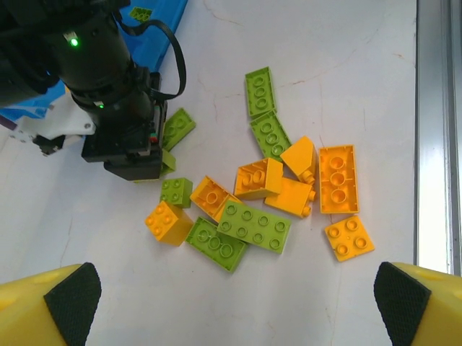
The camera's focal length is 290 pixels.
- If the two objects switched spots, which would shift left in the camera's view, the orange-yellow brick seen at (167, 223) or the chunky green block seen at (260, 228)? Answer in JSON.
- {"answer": "the chunky green block"}
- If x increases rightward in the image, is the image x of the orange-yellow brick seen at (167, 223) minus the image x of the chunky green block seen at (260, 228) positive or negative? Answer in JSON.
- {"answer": "negative"}
